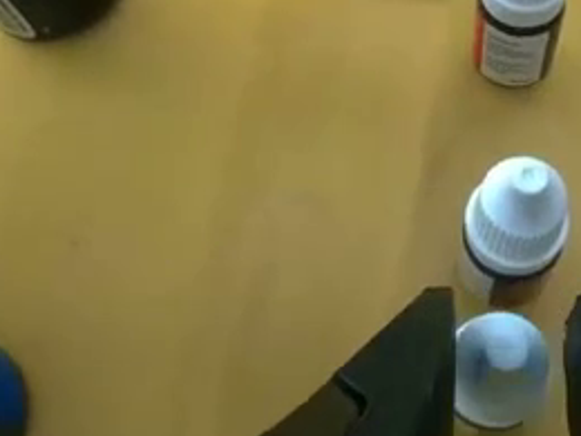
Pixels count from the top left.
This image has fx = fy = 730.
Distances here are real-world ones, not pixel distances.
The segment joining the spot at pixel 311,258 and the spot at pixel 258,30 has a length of seven centimetres.
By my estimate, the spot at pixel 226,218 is eighteen centimetres from the camera.
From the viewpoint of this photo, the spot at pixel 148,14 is twenty centimetres away.
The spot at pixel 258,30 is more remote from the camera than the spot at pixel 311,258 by three centimetres.
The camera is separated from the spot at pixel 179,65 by twenty centimetres.
